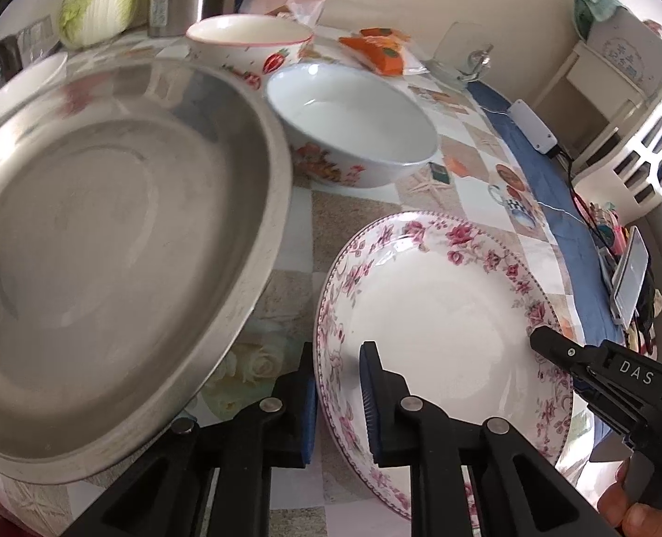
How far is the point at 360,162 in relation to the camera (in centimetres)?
13.4

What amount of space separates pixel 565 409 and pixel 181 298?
0.225 meters

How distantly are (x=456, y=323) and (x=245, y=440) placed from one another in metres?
0.143

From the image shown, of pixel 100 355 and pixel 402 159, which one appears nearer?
pixel 100 355

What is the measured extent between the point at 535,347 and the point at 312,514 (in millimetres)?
172

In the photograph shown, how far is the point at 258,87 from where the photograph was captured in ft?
0.669

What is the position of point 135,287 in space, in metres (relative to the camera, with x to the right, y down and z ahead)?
(-0.083, 0.007, 0.100)

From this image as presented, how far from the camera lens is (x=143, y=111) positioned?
5.45 inches

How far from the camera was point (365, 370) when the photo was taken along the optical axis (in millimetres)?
101

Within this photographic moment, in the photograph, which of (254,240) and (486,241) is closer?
(254,240)

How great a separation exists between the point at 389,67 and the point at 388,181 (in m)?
0.253

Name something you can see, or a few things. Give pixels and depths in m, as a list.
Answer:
- large steel dish [105, 246]: 0.102 m
- white bowl [352, 130]: 0.194 m
- strawberry-patterned bowl [249, 46]: 0.157 m

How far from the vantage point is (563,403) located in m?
0.124

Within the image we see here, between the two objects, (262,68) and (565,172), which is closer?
(262,68)

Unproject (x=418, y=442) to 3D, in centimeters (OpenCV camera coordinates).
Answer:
(2.3, 4.6, 6.3)

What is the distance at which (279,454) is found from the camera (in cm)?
6.2

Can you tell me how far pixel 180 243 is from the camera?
0.114 m

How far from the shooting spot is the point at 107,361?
0.083m
